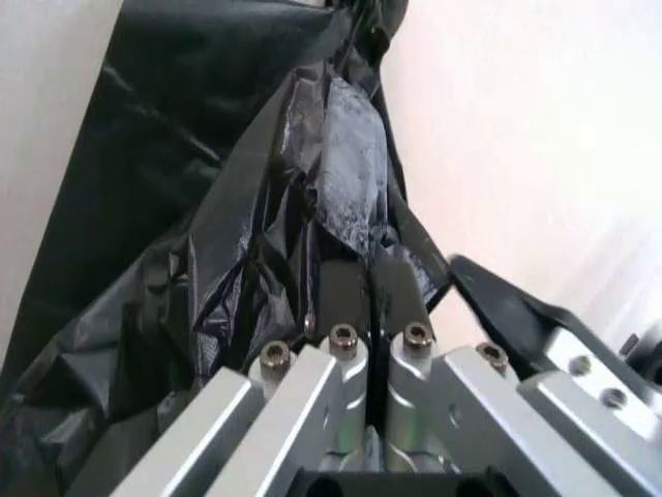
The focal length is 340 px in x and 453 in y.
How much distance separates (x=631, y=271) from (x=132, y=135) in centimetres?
137.2

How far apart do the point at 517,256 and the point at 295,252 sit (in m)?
0.639

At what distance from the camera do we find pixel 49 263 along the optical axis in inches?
8.22

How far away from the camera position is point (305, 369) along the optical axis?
7.9 cm

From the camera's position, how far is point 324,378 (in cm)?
7.7

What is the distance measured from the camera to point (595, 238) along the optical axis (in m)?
0.793

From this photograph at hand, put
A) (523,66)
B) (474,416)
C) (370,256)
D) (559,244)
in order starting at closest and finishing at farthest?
1. (474,416)
2. (370,256)
3. (523,66)
4. (559,244)

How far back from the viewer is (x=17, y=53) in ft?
0.637

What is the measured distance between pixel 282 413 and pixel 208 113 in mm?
194

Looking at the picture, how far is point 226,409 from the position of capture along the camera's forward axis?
0.072 meters

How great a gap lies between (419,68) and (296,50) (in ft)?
0.545

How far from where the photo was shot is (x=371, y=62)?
0.245 m

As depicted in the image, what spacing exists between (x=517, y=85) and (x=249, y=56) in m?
0.369

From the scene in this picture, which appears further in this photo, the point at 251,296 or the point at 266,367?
the point at 251,296

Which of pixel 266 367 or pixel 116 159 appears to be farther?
pixel 116 159

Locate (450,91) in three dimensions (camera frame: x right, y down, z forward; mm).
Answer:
(138, -137, 378)

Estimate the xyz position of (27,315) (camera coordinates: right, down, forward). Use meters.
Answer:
(-0.196, 0.030, 0.214)

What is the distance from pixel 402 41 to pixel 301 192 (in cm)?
24.8

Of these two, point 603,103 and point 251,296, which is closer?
point 251,296

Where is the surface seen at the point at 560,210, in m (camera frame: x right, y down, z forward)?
(0.449, -0.061, 0.646)

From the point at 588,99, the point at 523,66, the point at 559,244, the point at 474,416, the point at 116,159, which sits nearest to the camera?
the point at 474,416

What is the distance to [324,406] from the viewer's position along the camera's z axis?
77 mm

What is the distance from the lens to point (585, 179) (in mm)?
642
